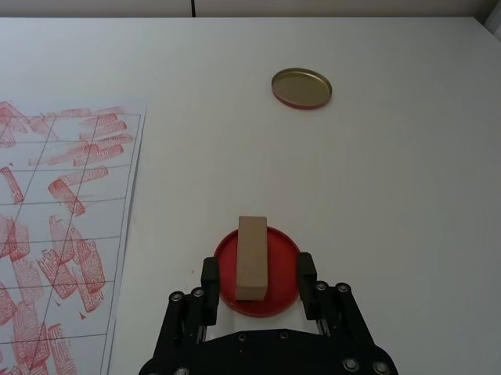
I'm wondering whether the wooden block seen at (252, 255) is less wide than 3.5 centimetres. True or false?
True
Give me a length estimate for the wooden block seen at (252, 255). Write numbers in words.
Five centimetres
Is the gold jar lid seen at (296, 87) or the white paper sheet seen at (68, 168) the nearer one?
The white paper sheet
